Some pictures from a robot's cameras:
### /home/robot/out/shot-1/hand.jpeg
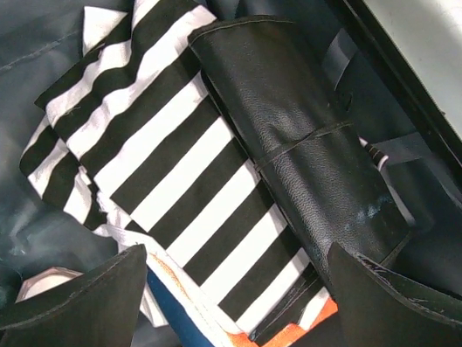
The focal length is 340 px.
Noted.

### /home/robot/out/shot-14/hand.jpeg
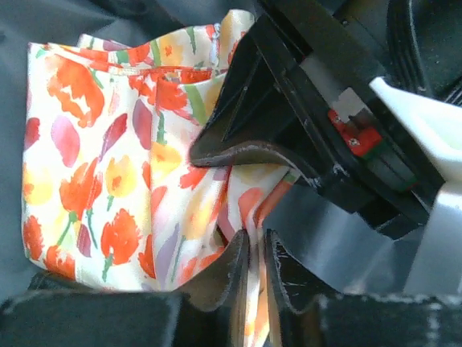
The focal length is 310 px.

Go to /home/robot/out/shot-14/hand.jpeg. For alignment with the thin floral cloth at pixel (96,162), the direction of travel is left.
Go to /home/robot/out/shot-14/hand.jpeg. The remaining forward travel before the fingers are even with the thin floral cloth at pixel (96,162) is 0.08 m.
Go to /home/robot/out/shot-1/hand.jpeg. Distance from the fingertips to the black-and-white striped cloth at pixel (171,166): 0.13 m.
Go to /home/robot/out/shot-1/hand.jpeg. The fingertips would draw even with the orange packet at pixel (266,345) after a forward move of 0.01 m.
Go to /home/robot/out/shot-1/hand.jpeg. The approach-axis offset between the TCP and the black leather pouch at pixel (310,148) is 0.12 m.
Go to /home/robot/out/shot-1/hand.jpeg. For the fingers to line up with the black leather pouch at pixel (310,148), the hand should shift 0.05 m to the right.
